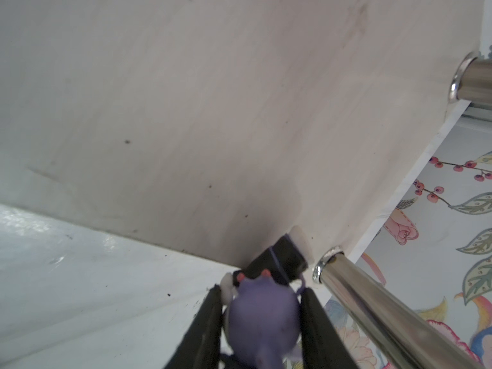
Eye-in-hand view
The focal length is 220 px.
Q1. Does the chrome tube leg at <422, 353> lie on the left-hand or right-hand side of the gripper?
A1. right

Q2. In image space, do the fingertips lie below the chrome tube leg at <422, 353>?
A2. no

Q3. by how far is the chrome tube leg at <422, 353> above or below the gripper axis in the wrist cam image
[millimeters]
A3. down 35

